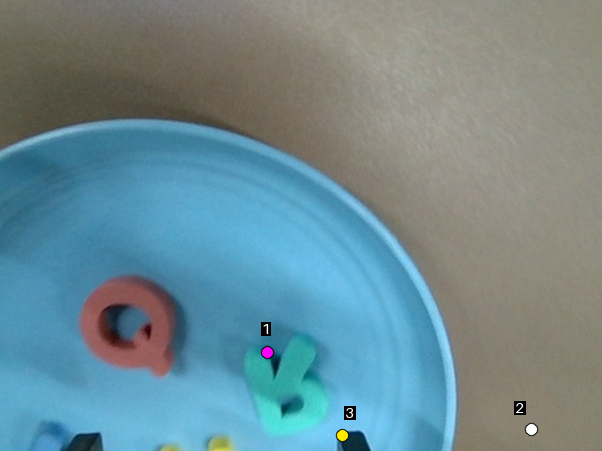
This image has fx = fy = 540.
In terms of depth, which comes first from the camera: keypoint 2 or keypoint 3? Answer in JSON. {"value": "keypoint 3"}
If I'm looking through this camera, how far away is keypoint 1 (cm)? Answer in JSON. {"value_cm": 19.1}
